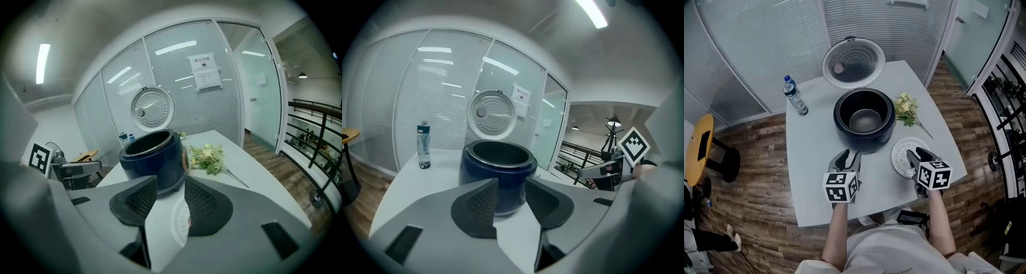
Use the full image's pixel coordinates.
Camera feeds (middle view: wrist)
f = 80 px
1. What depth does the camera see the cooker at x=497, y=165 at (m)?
About 0.184 m from the camera.
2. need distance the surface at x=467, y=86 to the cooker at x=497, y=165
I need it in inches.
Roughly 42.7 in in a straight line.
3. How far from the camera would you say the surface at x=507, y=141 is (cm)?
Its depth is about 125.6 cm.
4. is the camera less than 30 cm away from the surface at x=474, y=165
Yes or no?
Yes.
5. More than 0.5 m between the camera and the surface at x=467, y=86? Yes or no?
Yes.
